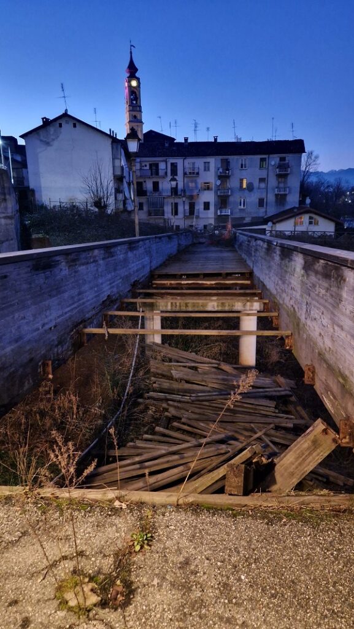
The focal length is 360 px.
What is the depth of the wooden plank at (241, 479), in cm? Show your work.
Endpoints: (240, 463), (240, 496)
Real size ≈ 28.7 cm
Size in pixels = 496 - 463 = 33 px
Depth = focal length × real size / size in pixels = 360 × 28.7 / 33 = 313.1 cm
